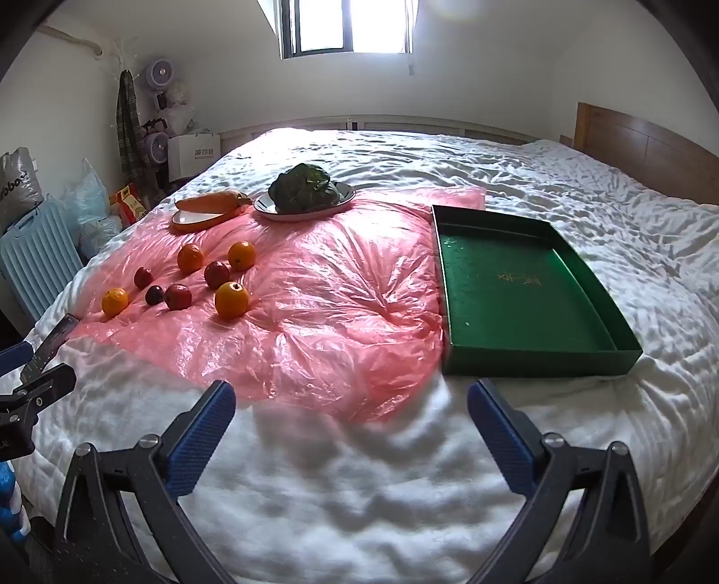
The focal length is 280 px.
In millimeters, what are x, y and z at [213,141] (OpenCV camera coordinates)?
(-1096, -1266, 1728)

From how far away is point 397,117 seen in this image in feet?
5.519

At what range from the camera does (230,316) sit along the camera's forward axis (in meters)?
0.265

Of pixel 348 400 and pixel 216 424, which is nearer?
pixel 216 424

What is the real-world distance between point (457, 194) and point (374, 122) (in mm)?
1699

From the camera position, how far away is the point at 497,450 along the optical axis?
0.242 ft

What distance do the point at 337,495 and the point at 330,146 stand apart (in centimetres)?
111.1

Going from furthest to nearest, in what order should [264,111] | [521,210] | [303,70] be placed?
[264,111]
[303,70]
[521,210]

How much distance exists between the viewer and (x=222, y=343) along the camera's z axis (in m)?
0.226

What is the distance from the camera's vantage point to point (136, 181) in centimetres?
136.5

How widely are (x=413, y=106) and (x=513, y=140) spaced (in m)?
0.828

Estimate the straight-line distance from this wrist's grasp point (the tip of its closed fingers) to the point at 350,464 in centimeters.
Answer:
7.1

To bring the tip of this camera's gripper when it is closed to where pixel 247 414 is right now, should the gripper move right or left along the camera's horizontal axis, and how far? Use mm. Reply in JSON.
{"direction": "left", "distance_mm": 74}

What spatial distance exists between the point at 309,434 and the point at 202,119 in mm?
2511

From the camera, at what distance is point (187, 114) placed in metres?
1.555

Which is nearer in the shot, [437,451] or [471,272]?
[437,451]

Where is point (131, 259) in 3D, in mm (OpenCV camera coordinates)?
(-380, -73, 363)

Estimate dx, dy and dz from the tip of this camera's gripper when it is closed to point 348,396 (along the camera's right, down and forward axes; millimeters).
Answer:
(-3, 29, 54)

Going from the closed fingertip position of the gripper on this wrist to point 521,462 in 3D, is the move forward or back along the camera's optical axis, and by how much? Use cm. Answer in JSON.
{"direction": "back", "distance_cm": 7.2}

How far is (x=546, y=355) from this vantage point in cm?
17.6

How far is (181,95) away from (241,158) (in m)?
1.501

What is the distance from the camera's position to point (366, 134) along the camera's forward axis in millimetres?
1172

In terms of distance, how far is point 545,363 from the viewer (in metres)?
0.180

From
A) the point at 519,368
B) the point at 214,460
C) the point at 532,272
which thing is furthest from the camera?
the point at 532,272

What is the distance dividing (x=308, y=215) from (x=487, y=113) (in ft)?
6.561

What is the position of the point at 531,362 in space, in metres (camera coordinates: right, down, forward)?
(0.143, 0.049, 0.182)
